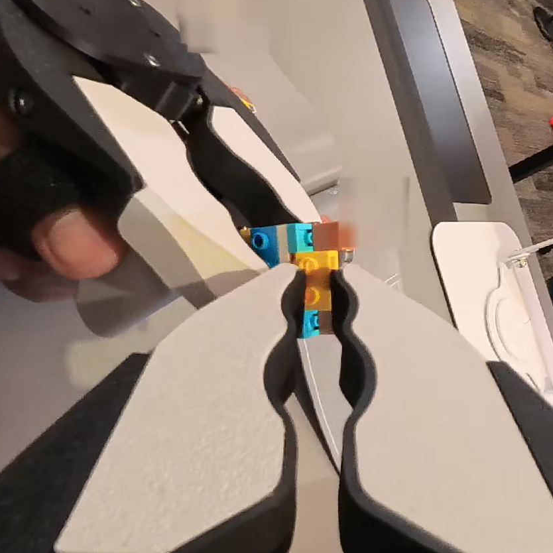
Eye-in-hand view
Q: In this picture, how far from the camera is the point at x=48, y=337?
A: 10.3 inches
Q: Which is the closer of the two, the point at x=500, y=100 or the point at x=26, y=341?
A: The point at x=26, y=341
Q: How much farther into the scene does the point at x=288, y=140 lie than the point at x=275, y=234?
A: 8.8 inches
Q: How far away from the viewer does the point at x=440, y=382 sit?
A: 3.5 inches
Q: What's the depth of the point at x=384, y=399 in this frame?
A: 3.3 inches
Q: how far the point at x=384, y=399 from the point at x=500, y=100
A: 121.5 inches
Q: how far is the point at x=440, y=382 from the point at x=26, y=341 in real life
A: 8.6 inches
